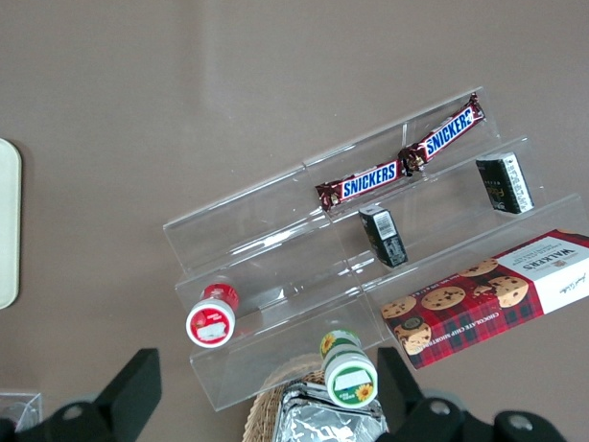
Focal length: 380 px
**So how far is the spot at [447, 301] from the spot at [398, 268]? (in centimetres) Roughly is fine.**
8

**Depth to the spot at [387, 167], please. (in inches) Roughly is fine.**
20

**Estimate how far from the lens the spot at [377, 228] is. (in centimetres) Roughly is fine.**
46

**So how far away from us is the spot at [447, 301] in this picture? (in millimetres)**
394

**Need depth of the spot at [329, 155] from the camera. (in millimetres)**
573

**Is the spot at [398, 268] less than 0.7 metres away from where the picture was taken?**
yes

